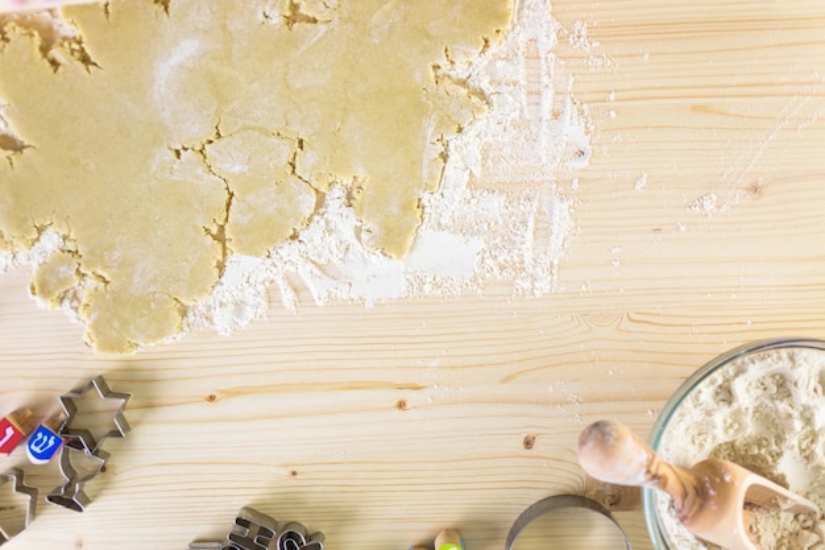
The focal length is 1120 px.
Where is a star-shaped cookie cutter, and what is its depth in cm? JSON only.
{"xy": [85, 434], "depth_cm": 86.0}
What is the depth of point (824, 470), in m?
0.801
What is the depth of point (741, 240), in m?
0.860
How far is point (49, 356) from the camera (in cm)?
86.7
